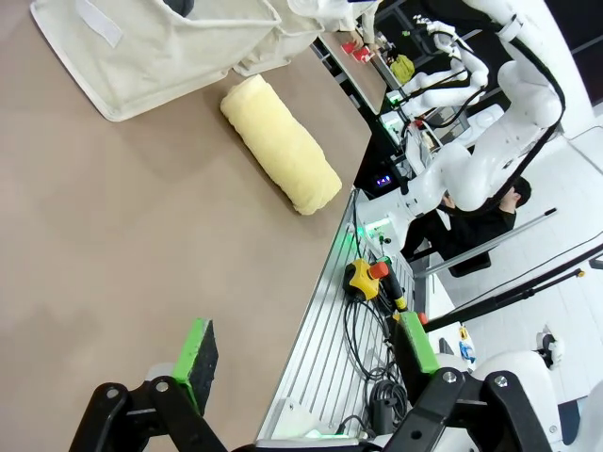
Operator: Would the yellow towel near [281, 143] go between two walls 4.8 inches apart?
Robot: yes
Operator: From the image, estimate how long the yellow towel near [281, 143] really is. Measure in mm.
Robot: Estimated 211 millimetres.
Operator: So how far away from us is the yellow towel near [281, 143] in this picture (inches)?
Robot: It's 18.0 inches away.
